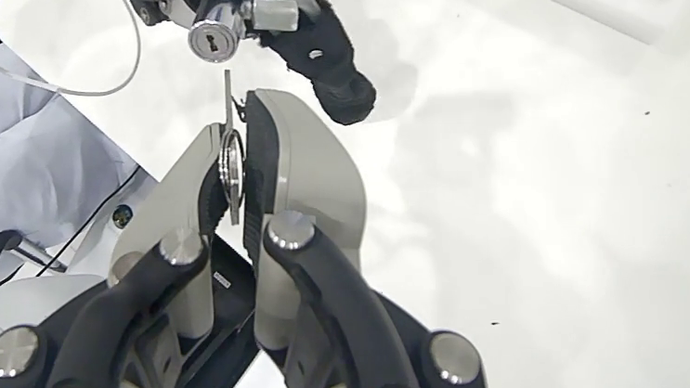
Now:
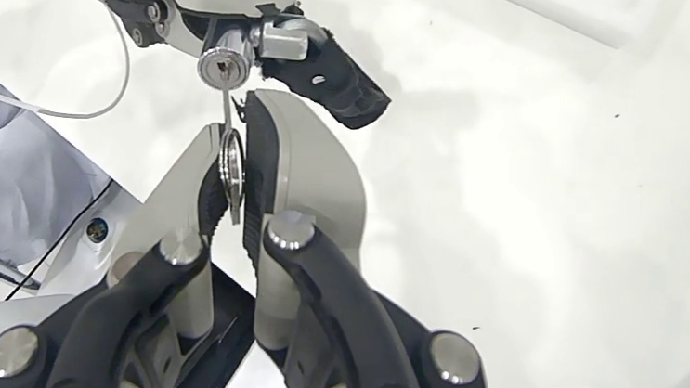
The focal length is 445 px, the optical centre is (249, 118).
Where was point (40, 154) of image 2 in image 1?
[70, 140]
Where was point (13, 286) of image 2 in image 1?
[40, 267]
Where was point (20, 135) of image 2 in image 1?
[52, 121]
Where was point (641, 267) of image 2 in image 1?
[667, 270]
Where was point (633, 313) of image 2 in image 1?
[657, 316]
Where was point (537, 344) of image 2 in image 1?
[556, 344]
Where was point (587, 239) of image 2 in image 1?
[612, 239]
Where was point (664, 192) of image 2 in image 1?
out of view
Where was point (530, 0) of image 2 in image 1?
out of view
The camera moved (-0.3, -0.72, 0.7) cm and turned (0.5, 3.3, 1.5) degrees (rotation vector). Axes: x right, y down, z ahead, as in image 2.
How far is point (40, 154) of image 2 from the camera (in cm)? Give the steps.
In image 1: (70, 140)
Lens distortion: small
Corrected for the turn = (70, 140) rotated by (-0.5, -3.3, -1.5) degrees = (40, 150)
Parallax in y = 150 - 154 = -4 px, too small to triangulate
Depth by eye ≈ 71.2 cm
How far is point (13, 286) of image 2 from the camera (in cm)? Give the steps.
In image 1: (40, 267)
Lens distortion: small
Corrected for the turn = (40, 267) rotated by (-0.5, -3.3, -1.5) degrees = (11, 282)
Parallax in y = 282 - 286 = -4 px, too small to triangulate
Depth by eye ≈ 85.0 cm
